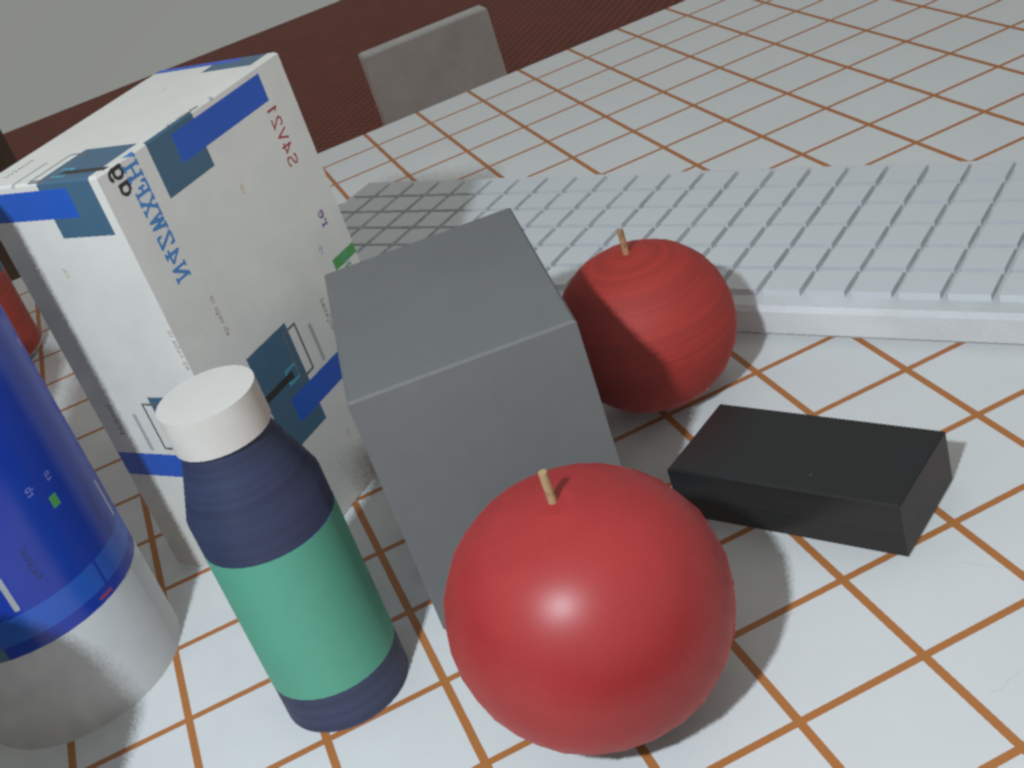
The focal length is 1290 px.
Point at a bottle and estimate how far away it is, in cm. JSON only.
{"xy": [282, 553], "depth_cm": 37.5}
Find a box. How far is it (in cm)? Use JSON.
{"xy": [462, 379], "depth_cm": 39.3}
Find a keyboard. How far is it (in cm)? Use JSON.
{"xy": [769, 238], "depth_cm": 56.8}
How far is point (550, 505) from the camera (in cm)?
34.7
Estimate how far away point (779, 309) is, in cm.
52.3
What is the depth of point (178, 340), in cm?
43.6
